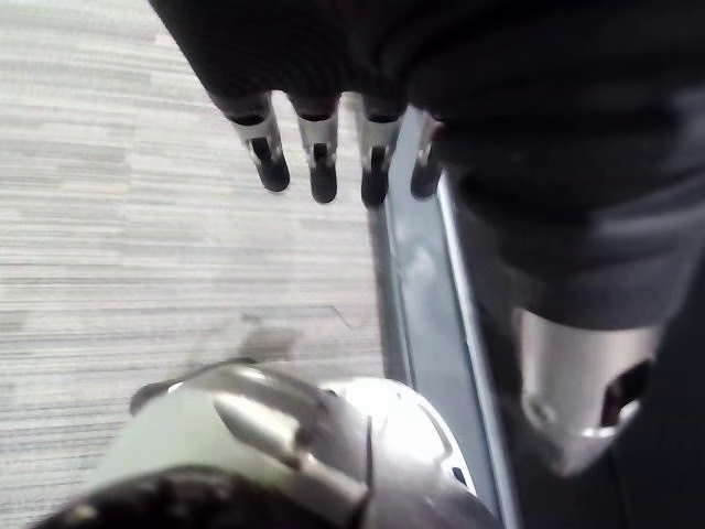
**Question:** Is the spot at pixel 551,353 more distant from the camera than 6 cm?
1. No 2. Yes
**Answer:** 2. Yes

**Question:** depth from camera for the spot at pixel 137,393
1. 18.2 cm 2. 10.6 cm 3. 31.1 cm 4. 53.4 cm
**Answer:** 4. 53.4 cm

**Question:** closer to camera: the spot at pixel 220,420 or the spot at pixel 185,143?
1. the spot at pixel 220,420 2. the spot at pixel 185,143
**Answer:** 1. the spot at pixel 220,420

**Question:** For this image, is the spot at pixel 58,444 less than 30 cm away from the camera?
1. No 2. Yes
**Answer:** 1. No

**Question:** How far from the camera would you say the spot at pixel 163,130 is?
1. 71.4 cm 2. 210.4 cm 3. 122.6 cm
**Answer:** 1. 71.4 cm

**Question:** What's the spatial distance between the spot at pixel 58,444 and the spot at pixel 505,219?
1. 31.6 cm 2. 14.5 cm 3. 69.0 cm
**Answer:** 3. 69.0 cm

